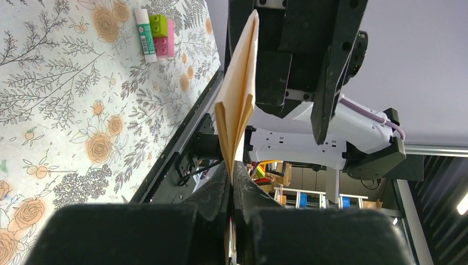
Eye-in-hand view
Could you estimate how far the paper at (228, 125) is from the camera?
About 101 mm
Estimate how far the glue stick sits to the left or right of the gripper tips.
147 mm left
how far ahead along the gripper direction is the glue stick
About 298 mm
